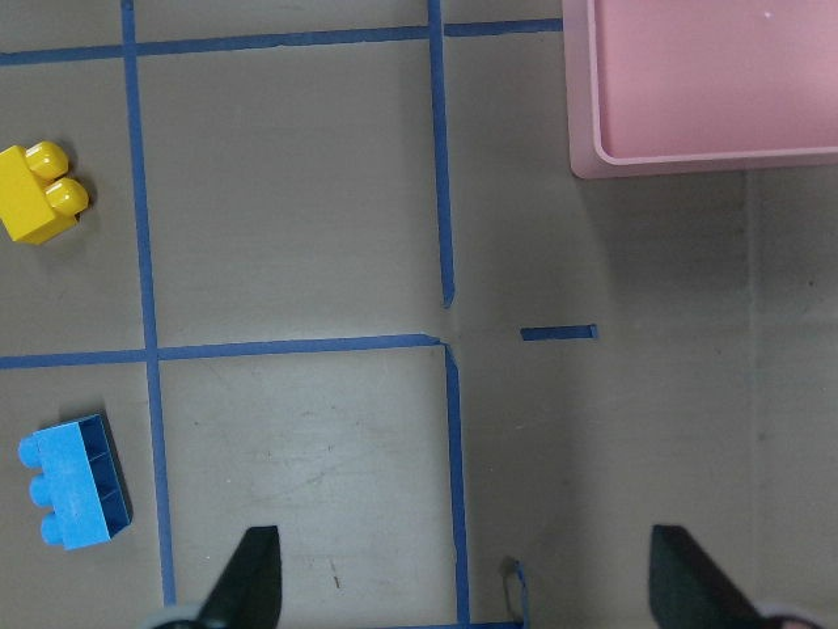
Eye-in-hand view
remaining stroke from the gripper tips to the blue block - 28.9 cm.
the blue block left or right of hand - Left.
